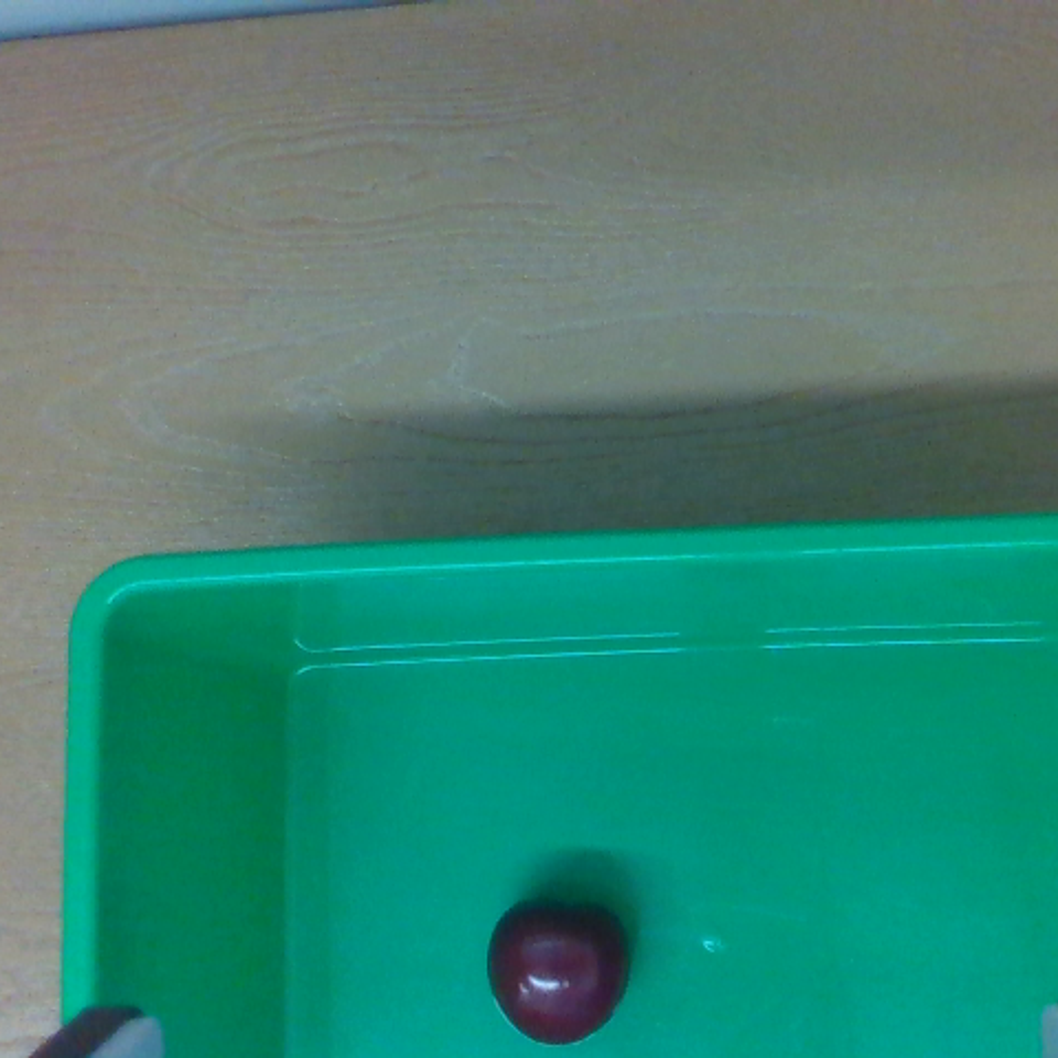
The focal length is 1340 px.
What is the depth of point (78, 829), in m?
0.405
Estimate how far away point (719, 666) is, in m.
0.519
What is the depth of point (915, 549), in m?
0.383
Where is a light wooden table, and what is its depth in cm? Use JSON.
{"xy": [558, 243], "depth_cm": 54.7}
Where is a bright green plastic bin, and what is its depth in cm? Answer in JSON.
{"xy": [184, 640], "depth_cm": 45.4}
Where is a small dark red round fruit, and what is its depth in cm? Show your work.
Location: (556, 970)
Edges: (488, 974), (627, 974)
Size in the image = 627 - 488 = 139 px
Real size: about 4.8 cm
Depth = focal length * real size / size in the image = 1340 * 4.8 / 139 = 46.3 cm
